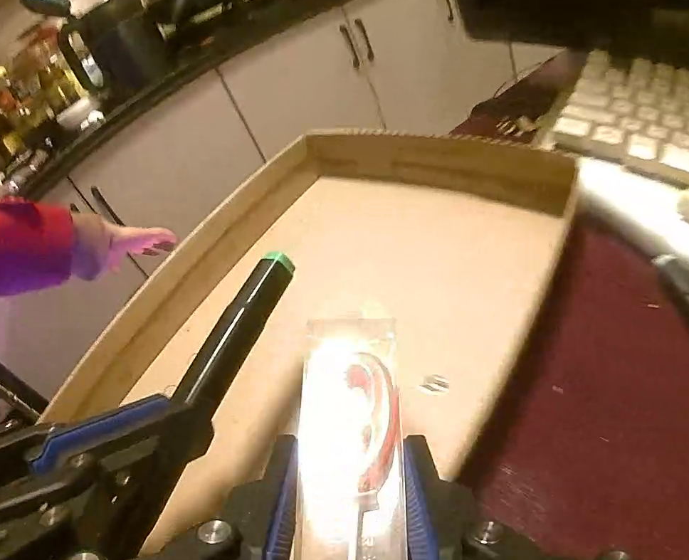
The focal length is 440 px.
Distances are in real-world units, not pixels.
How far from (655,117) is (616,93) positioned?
0.037 meters

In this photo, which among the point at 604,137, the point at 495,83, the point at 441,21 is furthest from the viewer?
the point at 495,83

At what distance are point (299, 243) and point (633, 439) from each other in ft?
0.714

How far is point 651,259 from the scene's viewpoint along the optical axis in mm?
189

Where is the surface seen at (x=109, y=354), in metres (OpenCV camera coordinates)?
(-0.134, 0.039, 0.223)

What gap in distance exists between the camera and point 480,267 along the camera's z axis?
21.9 centimetres

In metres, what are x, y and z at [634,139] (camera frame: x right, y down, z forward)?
(0.177, -0.094, 0.220)

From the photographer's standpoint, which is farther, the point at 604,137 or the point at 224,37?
the point at 224,37

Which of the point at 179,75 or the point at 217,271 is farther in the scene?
the point at 179,75

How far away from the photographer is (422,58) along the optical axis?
1.183m

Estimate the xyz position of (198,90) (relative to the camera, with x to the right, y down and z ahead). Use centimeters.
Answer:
(-30.0, -40.5, 82.8)

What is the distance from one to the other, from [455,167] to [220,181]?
0.775 metres

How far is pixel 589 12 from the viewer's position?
25.8 cm

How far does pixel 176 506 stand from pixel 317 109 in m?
1.012

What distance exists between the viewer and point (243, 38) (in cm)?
84.4

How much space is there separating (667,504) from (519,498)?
0.060 meters

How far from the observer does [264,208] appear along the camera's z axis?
29.6cm

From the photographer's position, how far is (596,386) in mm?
157

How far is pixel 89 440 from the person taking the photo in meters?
0.110

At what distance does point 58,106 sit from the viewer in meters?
0.818

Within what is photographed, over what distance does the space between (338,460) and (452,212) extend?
0.608 feet

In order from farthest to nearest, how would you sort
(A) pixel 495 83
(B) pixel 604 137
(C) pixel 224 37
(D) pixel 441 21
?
(A) pixel 495 83
(D) pixel 441 21
(C) pixel 224 37
(B) pixel 604 137

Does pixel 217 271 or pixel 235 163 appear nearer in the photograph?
pixel 217 271
